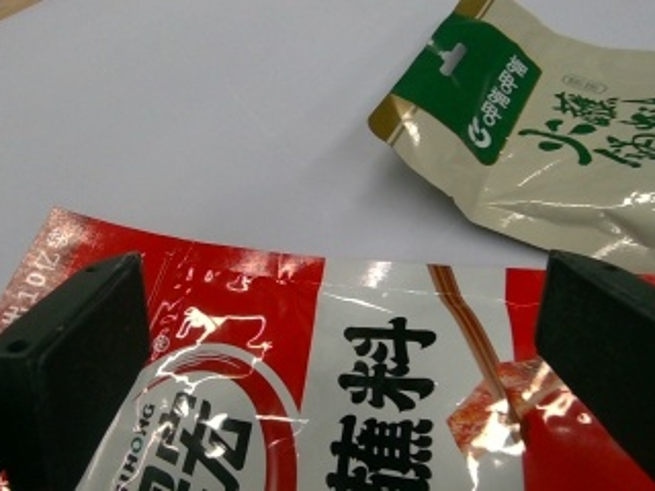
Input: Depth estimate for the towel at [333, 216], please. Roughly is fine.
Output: No towel in this image
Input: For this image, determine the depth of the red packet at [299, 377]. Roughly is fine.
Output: 13 cm
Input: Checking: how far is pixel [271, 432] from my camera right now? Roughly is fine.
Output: 13 cm
